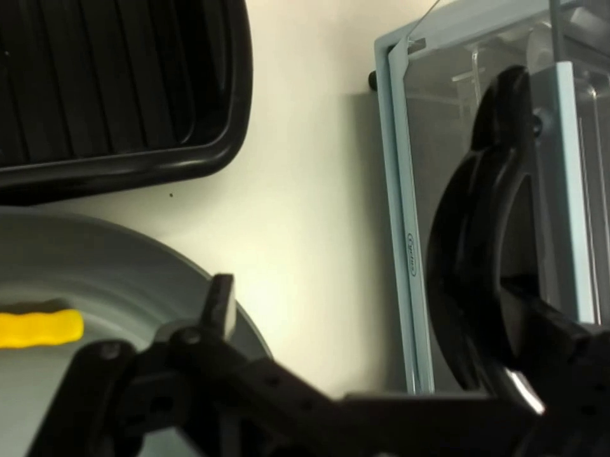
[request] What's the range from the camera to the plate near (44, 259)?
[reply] 168mm
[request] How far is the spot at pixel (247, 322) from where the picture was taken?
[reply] 211mm
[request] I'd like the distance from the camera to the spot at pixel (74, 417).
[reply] 85mm
